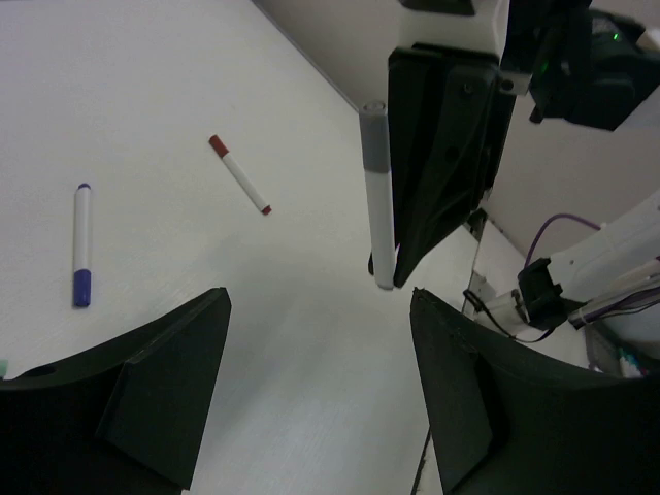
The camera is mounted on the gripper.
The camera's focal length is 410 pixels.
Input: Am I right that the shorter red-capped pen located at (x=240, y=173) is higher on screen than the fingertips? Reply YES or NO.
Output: YES.
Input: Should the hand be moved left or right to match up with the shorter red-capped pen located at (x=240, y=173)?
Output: Left, judging by the image.
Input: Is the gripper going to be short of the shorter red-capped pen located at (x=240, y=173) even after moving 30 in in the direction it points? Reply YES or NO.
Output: NO
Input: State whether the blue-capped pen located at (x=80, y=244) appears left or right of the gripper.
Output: That's left.
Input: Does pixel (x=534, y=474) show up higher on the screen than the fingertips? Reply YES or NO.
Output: NO.
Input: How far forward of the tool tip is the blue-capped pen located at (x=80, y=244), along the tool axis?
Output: It's 0.153 m.
